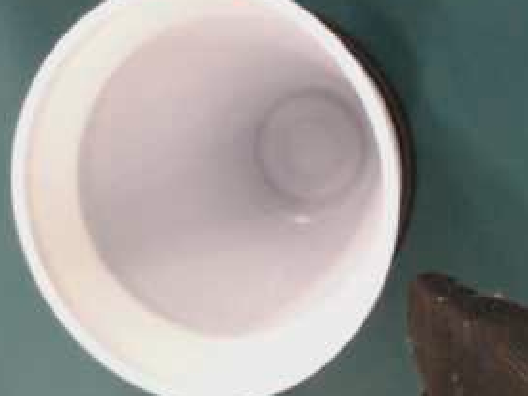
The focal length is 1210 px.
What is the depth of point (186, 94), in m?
0.27
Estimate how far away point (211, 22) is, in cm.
24.4
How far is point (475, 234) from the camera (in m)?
0.31
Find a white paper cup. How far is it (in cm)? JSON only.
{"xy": [209, 165], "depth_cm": 29.4}
